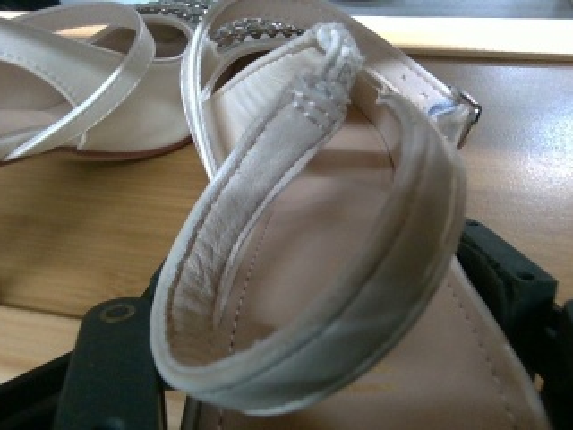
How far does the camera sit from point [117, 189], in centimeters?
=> It's roughly 17.9 centimeters from the lens.
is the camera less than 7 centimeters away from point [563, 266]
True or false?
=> False
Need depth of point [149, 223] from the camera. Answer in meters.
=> Somewhere near 0.165 meters.
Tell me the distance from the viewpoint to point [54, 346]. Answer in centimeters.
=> It's roughly 13.0 centimeters from the lens.
